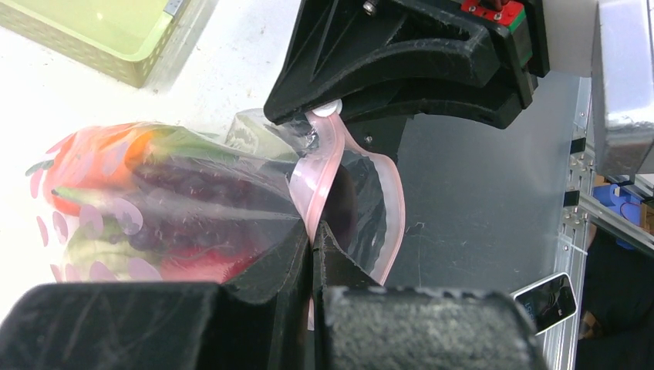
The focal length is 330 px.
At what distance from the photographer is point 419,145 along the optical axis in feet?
1.720

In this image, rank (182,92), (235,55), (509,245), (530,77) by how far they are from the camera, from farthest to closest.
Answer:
1. (509,245)
2. (235,55)
3. (182,92)
4. (530,77)

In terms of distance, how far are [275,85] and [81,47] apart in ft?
0.823

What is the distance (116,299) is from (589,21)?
14.0cm

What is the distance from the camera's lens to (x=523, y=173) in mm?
612

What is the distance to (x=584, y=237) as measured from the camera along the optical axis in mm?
650

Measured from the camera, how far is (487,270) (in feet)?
1.774

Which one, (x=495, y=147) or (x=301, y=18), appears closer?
(x=301, y=18)

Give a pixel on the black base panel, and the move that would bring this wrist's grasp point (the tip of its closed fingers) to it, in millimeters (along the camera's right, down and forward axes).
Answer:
(478, 200), offset (262, 3, 407)

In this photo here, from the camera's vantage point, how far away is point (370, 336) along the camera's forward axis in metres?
0.030

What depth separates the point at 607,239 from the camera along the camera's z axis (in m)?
0.719

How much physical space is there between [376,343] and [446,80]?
0.486 ft

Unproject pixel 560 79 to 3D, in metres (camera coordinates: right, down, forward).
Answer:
(0.501, -0.233, 0.702)

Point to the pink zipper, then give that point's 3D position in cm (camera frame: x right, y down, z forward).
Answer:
(327, 165), at (0.1, -1.0, 14.3)

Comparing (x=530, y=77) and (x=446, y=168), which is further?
(x=446, y=168)

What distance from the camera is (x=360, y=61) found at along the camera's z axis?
143 millimetres

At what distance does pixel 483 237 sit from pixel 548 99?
0.351 metres

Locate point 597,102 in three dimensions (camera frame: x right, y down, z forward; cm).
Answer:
(8.0, -2.6, 9.7)

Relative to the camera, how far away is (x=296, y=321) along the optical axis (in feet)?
0.273
